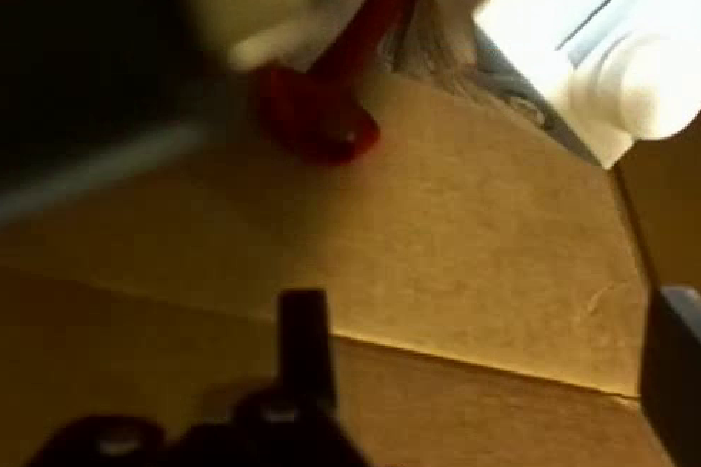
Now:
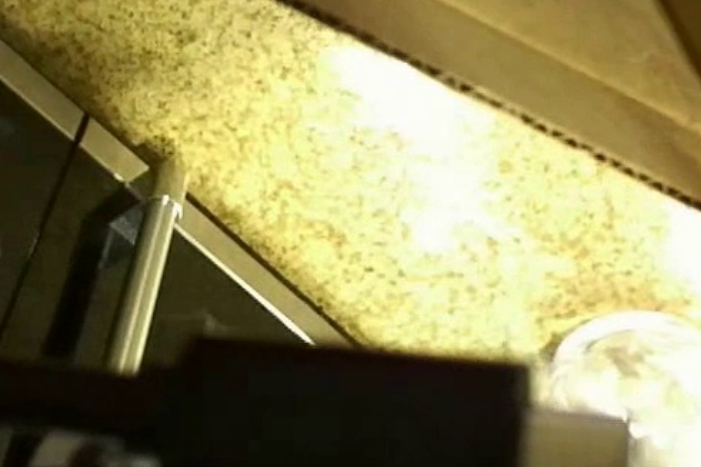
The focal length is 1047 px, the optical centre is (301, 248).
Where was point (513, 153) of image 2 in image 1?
hidden
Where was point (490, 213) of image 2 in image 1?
hidden
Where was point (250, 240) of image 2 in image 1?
hidden
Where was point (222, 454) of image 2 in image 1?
on the gripper
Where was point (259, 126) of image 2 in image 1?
hidden
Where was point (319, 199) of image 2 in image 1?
hidden
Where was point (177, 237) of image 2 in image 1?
hidden
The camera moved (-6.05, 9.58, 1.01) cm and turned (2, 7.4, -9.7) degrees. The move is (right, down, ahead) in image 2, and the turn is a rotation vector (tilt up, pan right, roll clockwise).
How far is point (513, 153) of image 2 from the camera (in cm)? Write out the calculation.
Match in image 1: hidden, so can't triangulate
Estimated depth ≈ 59.8 cm
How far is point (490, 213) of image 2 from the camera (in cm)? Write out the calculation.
Match in image 1: hidden, so can't triangulate
Estimated depth ≈ 62.5 cm
